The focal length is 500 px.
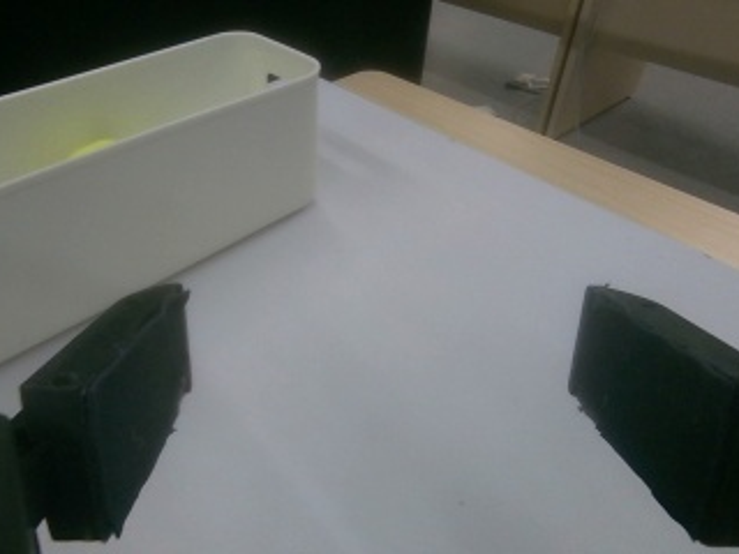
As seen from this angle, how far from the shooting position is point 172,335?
0.085 meters

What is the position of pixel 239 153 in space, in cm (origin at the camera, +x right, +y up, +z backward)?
(-7.3, 6.9, -27.6)

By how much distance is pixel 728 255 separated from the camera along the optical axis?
357mm

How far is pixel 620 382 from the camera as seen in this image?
0.088 m

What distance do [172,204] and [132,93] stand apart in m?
0.097

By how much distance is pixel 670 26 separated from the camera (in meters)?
1.387

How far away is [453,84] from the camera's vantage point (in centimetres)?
212.5

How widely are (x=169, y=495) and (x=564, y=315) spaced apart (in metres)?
0.220

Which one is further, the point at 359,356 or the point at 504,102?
the point at 504,102

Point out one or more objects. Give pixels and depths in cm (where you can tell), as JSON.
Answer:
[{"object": "tray", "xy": [77, 231], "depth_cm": 23.3}, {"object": "ball", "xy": [91, 148]}]

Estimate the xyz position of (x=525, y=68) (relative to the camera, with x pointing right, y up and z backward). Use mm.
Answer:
(676, 913, -2236)

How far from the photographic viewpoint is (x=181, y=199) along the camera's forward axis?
266 millimetres

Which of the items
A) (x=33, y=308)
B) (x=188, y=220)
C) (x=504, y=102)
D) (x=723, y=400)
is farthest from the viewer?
(x=504, y=102)

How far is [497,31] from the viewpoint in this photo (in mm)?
2545

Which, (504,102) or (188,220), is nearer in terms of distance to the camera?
(188,220)

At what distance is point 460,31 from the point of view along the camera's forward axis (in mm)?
2563

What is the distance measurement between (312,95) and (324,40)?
1326 mm

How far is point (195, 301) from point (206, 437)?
0.087 meters
